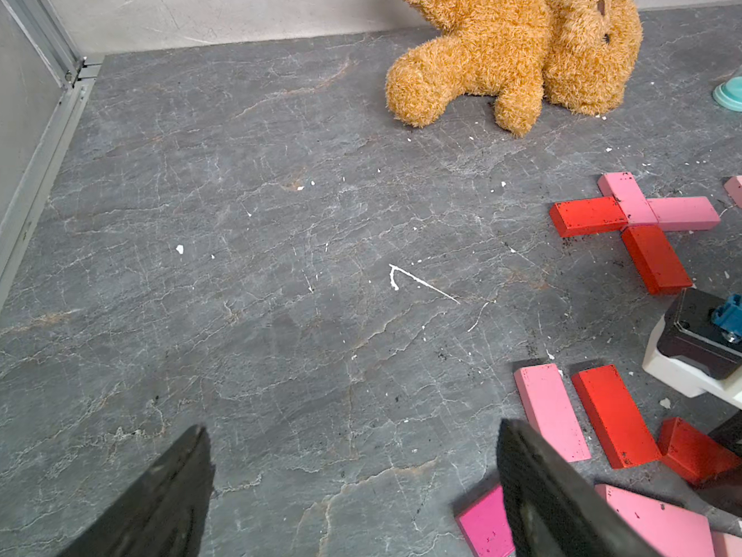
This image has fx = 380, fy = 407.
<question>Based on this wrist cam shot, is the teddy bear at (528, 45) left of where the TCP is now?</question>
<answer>No</answer>
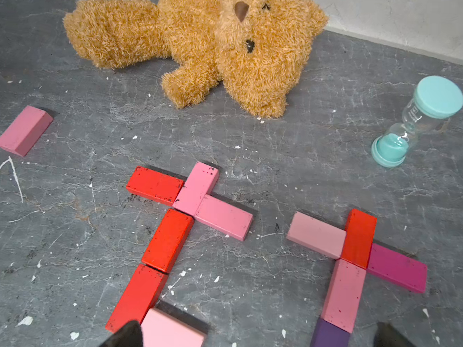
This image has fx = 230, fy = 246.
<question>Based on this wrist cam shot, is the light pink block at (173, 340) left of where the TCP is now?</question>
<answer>Yes</answer>
